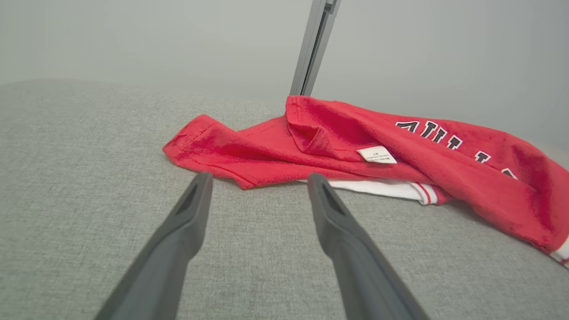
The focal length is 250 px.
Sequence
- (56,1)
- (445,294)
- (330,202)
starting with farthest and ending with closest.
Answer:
(56,1) > (445,294) > (330,202)

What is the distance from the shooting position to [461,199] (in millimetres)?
261

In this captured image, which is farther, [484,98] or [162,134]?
[484,98]

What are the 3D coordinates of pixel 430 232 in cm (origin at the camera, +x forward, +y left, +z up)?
(21.7, -12.3, -6.1)

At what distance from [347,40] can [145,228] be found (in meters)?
0.638

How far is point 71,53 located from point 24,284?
65.4 cm

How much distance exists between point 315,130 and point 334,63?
1.606ft

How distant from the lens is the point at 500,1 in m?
0.622

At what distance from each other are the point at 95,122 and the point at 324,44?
0.550m

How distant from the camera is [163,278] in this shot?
62 millimetres

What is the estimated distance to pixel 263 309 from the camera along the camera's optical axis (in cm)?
14.2

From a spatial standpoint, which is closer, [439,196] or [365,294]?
[365,294]

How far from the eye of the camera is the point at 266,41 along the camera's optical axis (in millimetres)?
603

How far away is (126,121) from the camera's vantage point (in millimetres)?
260

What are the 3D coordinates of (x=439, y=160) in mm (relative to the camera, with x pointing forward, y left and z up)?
(243, -144, 0)

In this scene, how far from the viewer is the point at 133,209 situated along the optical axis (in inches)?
6.80

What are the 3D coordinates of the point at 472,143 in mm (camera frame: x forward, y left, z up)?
(296, -213, 18)

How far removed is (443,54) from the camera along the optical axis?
0.686m

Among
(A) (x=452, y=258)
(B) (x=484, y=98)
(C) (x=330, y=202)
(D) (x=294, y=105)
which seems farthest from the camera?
(B) (x=484, y=98)

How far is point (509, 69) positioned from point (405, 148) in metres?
0.752

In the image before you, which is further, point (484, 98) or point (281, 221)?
point (484, 98)

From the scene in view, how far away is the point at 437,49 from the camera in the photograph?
67.8cm

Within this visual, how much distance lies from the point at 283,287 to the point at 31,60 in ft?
2.621
